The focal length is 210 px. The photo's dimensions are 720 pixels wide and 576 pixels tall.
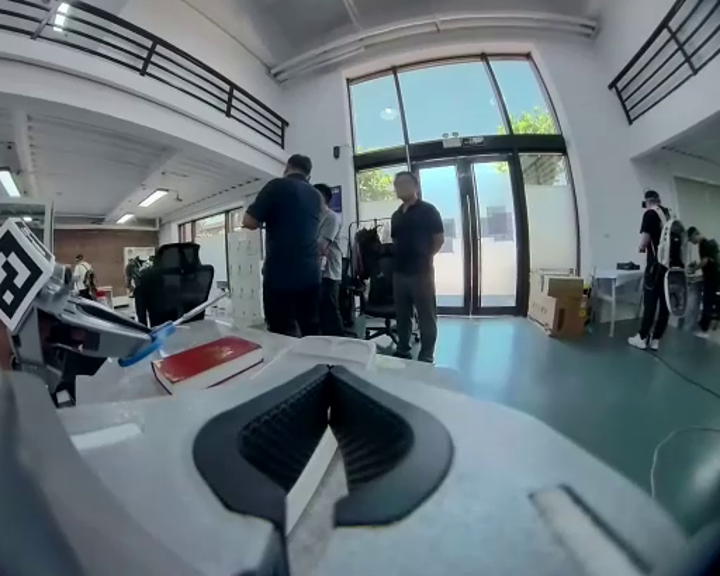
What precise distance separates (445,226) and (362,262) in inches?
53.13

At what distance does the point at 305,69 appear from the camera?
2.57 meters

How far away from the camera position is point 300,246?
3.900ft

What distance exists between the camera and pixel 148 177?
79.48 inches

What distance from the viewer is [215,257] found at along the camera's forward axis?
4.34m

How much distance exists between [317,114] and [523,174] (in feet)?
11.33

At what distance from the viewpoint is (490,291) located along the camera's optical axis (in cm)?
295.0

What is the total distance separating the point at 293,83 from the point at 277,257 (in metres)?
4.22

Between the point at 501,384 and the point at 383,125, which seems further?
the point at 383,125

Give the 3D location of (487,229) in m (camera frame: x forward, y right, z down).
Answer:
(2.817, 1.852, -0.799)

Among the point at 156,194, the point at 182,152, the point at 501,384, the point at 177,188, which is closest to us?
the point at 501,384

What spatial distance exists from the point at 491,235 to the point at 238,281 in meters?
4.19

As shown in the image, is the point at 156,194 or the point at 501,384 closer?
the point at 501,384

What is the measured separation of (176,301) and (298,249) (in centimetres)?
80.0

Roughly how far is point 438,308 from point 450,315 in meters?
0.22

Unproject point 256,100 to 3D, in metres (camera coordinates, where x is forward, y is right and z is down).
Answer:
(2.311, -1.532, -2.881)

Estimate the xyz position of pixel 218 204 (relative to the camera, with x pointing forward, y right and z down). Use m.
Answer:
(3.793, -3.044, -1.780)

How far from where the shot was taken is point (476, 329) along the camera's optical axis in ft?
8.53

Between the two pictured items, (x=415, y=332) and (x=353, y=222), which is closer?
(x=415, y=332)

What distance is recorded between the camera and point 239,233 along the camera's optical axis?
3305mm

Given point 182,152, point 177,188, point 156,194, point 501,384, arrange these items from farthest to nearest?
point 177,188 > point 156,194 > point 182,152 > point 501,384

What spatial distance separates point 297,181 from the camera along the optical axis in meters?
1.14

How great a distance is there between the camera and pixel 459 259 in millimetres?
3008
